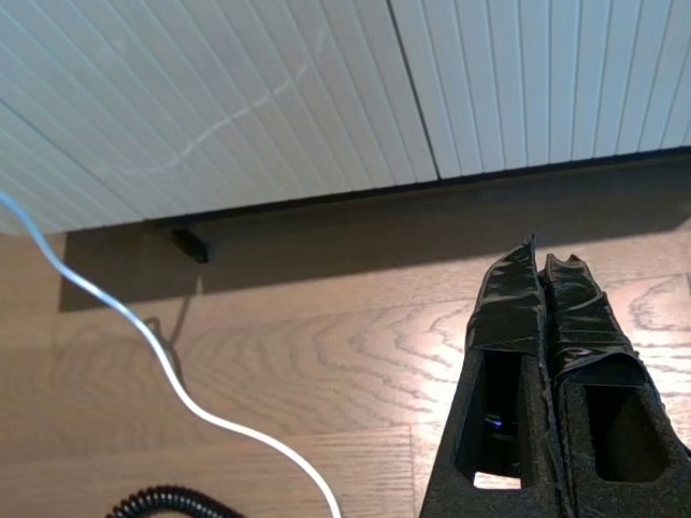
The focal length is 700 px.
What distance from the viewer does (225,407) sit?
2.564 feet

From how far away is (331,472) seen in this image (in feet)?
2.38

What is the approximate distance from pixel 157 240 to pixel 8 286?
0.19 metres

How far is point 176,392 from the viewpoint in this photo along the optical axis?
0.79 meters

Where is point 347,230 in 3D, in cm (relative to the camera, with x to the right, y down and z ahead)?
(0.7, -3.2, 83.1)

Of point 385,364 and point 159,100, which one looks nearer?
point 159,100

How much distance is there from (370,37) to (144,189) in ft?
0.94

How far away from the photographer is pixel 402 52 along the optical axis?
20.31 inches

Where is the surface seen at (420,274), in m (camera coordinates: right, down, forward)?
(0.087, 0.018, 0.788)

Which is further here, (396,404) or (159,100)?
(396,404)

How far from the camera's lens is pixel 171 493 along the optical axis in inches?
28.80

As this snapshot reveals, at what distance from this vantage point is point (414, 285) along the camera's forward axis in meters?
0.79

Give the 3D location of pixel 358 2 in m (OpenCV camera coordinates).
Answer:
(0.011, -0.165, 0.471)

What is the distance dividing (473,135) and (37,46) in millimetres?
328

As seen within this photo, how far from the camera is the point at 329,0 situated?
18.55 inches

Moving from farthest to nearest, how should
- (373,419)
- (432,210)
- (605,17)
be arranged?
(432,210) → (373,419) → (605,17)

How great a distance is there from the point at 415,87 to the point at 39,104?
276mm

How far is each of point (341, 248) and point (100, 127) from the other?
1.014ft

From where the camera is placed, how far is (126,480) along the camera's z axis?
0.78 metres

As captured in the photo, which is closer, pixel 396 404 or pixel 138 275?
pixel 396 404

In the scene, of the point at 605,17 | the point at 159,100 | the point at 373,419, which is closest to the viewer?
the point at 605,17

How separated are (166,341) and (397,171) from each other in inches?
13.53

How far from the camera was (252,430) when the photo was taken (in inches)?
30.08
